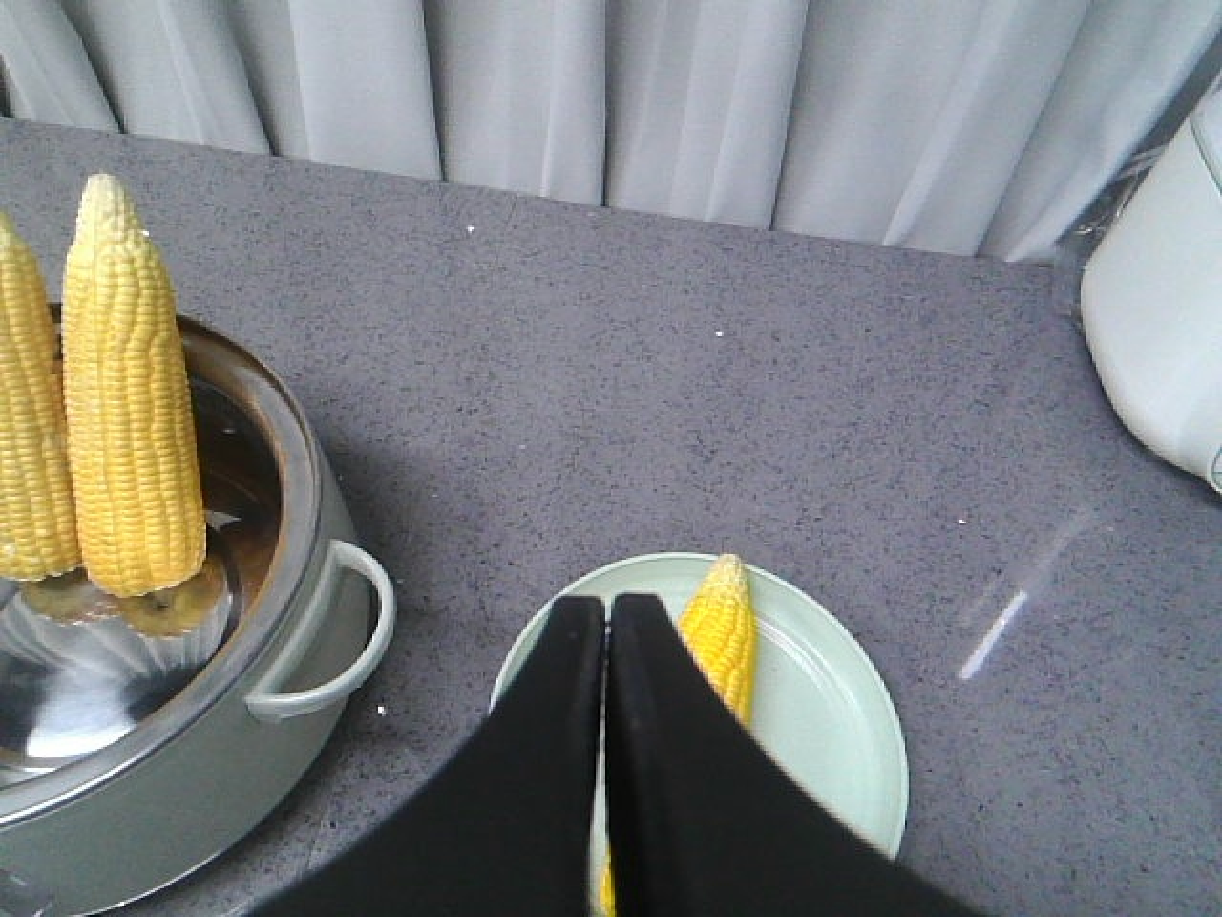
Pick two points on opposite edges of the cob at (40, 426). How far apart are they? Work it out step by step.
True size ≈ 13.4 cm
Endpoints: (40, 272), (40, 577)
Apparent size = 577 - 272 = 305 px
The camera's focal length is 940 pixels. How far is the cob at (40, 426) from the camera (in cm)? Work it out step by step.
Distance from the camera = focal length × true size / apparent size = 940 × 13.4 / 305 = 41.3 cm
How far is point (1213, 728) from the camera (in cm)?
49.9
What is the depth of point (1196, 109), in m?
0.550
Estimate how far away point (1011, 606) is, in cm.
53.6
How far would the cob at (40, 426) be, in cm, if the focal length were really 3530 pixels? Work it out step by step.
Distance from the camera = focal length × true size / apparent size = 3530 × 13.4 / 305 = 155.1 cm
